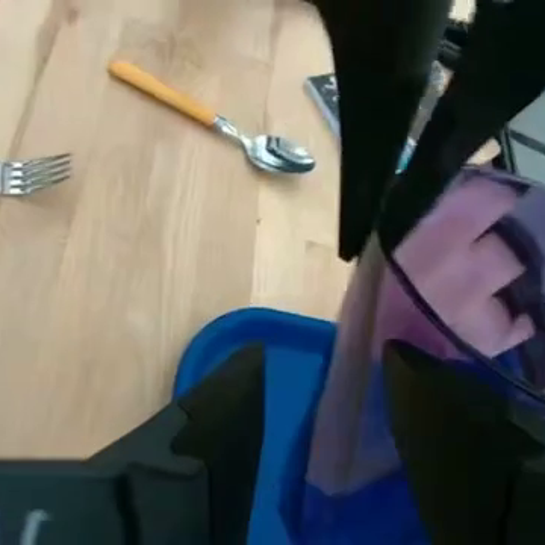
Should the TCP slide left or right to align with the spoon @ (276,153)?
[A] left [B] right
A
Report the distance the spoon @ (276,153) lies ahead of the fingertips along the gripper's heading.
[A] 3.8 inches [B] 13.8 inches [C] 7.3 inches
B
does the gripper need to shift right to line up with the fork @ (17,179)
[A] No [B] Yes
A
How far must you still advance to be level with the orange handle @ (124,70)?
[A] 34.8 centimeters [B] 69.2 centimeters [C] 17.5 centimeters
A
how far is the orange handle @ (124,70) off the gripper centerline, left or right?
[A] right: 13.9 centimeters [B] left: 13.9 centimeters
B
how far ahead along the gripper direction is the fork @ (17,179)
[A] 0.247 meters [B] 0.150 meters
A
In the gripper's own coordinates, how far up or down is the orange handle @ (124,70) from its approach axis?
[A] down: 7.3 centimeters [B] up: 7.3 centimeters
B
